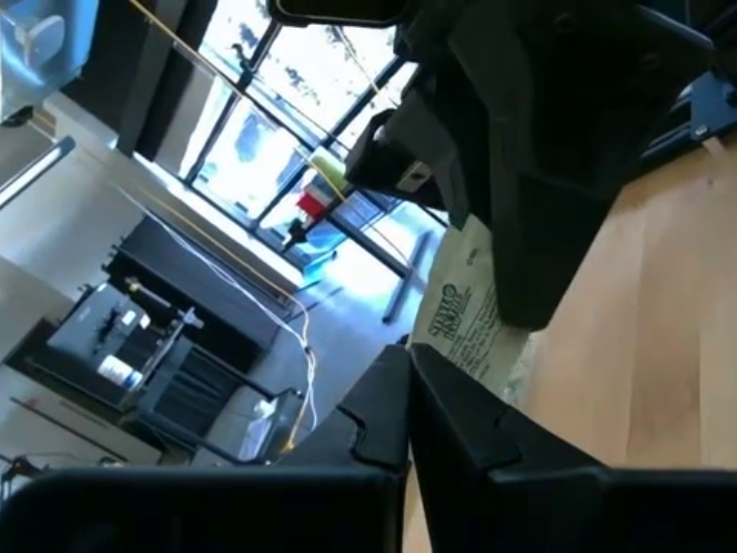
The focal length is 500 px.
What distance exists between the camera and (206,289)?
4.06 meters

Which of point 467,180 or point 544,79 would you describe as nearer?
point 544,79

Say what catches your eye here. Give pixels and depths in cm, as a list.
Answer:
- printed paper [469,314]: 12.7 cm

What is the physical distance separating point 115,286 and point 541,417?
9.976ft

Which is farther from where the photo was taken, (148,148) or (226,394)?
(148,148)

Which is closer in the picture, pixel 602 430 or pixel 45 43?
pixel 602 430

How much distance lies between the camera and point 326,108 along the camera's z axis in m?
3.44

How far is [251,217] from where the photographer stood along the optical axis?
4347 millimetres

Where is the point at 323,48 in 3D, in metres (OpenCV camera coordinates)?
(-0.290, -1.453, 3.164)

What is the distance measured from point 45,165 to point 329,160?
238.0 centimetres

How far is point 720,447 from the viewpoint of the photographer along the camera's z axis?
29.6cm

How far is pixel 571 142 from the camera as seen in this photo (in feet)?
0.41

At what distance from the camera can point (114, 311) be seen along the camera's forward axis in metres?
2.85

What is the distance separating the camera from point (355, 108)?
3386 mm

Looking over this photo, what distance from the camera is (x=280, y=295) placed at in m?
4.42

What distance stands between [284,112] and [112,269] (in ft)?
5.90

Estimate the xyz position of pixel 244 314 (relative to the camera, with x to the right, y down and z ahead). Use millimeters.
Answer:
(-1041, 317, 4157)

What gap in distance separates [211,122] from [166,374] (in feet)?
6.45
